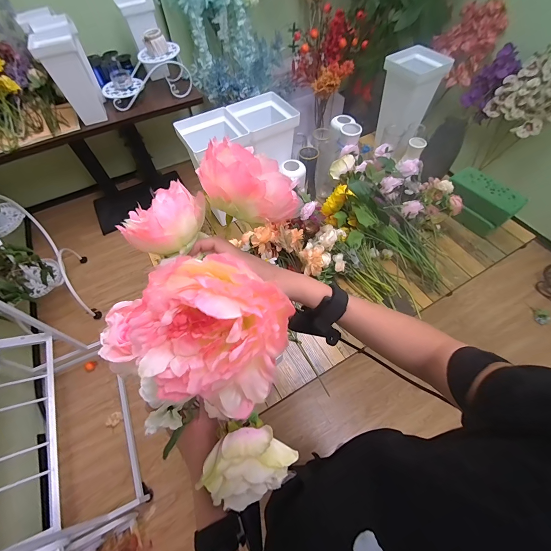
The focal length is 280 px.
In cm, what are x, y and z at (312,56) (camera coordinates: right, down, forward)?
(24.7, -144.4, 184.6)

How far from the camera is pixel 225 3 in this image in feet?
5.358

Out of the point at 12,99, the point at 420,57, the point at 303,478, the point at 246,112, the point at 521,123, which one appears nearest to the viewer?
the point at 303,478

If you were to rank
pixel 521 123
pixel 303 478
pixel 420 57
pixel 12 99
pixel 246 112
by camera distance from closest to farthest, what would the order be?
pixel 303 478, pixel 246 112, pixel 420 57, pixel 12 99, pixel 521 123

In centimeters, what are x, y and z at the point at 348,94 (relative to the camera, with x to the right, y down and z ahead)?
(59.9, -149.5, 231.0)

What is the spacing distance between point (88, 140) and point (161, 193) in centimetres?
198.7

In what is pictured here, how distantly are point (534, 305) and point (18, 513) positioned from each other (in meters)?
2.637

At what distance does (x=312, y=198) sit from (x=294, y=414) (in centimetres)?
102.7

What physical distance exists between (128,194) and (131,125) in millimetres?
558

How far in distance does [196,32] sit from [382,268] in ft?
5.666

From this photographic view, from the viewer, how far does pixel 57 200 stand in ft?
6.285

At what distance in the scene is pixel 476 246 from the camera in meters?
0.980

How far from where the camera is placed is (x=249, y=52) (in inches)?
68.56

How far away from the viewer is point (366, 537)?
25.5 centimetres

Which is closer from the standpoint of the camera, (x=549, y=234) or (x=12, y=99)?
(x=12, y=99)

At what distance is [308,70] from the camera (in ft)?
5.975

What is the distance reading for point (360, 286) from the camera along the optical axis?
0.893m

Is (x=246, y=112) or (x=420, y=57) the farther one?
(x=420, y=57)

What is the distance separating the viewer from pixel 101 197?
203.2 cm

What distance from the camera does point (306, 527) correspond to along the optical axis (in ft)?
1.494

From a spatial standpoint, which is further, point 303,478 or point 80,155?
point 80,155

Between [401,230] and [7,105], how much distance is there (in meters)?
1.905

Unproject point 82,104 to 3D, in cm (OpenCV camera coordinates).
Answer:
(-93.8, -83.3, 135.8)
